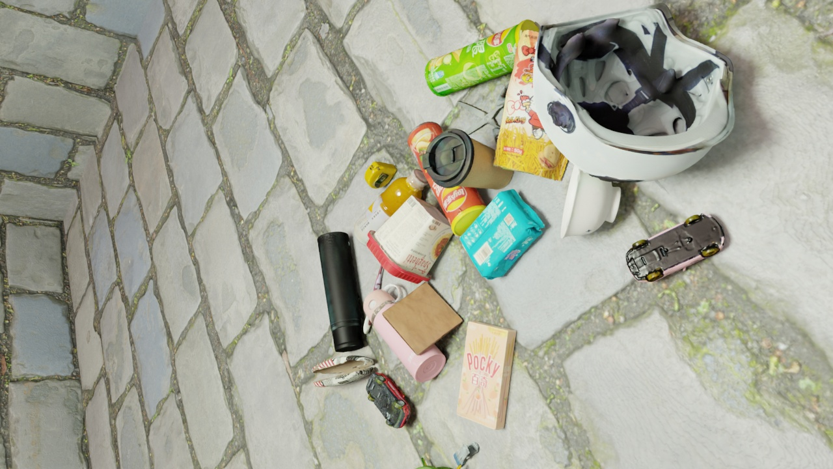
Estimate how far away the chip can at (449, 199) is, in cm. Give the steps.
Opposite edges: (419, 124), (471, 224)
Physical size across the line of sight ≈ 19.6 cm
Size in pixels = √((471 - 419)² + (224 - 124)²) = 113 px
Focal length ≈ 600 px
Depth = focal length × physical size / size in pixels = 600 × 19.6 / 113 = 104.1 cm
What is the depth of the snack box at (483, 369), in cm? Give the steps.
Opposite edges: (494, 325), (480, 424)
Physical size across the line of sight ≈ 16.1 cm
Size in pixels = √((494 - 480)² + (424 - 325)²) = 100 px
Depth = focal length × physical size / size in pixels = 600 × 16.1 / 100 = 96.6 cm
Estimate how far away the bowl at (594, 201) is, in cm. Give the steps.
Opposite edges: (574, 166), (574, 235)
Physical size across the line of sight ≈ 9.6 cm
Size in pixels = 235 - 166 = 69 px
Depth = focal length × physical size / size in pixels = 600 × 9.6 / 69 = 83.5 cm
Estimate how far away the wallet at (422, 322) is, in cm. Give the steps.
Opposite edges: (399, 335), (445, 299)
Physical size across the line of sight ≈ 10.2 cm
Size in pixels = √((445 - 399)² + (335 - 299)²) = 58 px
Depth = focal length × physical size / size in pixels = 600 × 10.2 / 58 = 105.5 cm
